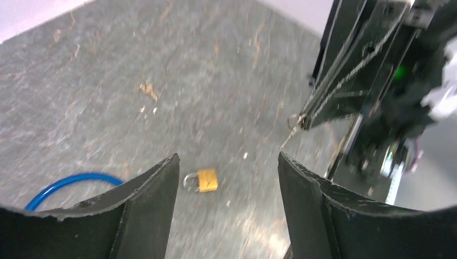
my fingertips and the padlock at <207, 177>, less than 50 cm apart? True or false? True
